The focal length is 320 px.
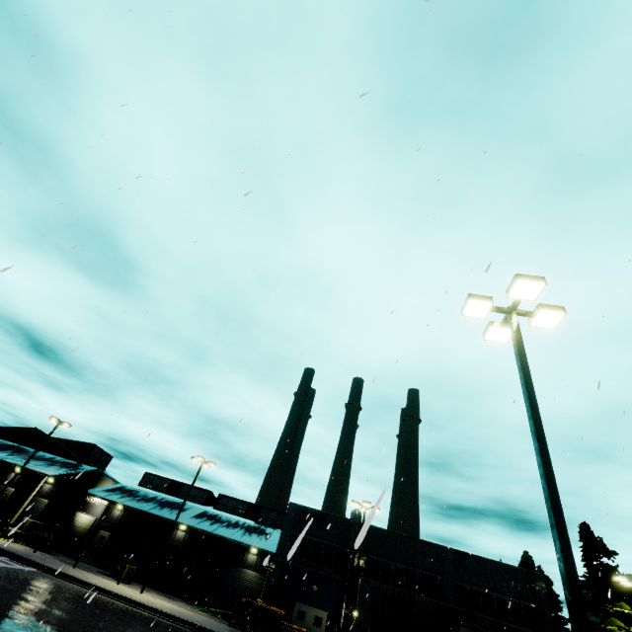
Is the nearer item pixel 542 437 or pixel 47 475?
pixel 542 437

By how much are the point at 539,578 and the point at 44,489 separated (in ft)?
176

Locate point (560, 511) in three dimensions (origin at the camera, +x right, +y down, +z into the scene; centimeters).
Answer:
(424, 338, 548)

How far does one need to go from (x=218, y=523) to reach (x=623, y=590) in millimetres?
37420

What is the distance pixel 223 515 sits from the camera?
39844 millimetres

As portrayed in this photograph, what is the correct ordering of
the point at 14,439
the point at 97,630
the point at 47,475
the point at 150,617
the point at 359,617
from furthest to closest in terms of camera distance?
the point at 14,439, the point at 47,475, the point at 359,617, the point at 150,617, the point at 97,630

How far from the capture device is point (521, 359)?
299 inches

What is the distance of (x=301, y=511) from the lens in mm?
33938

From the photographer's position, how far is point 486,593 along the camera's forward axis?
2906cm

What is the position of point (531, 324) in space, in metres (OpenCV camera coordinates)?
(6.02, 0.23, 8.82)

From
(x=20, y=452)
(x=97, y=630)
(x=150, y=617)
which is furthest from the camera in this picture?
(x=20, y=452)

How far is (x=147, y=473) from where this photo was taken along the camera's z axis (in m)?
46.8

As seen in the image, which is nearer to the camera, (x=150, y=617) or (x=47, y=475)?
(x=150, y=617)

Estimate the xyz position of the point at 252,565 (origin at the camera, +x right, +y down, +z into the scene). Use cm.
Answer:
(-740, 2897, 3672)

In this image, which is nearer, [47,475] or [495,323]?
[495,323]

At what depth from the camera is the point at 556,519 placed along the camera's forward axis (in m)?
5.39

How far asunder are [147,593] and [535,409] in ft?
112

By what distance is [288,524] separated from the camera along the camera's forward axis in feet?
108

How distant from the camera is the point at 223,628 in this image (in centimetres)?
2108

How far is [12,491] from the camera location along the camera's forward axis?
37.6m

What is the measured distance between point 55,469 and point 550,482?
46.1 m

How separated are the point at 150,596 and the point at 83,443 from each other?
2565 centimetres

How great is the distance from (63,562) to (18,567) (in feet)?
35.2
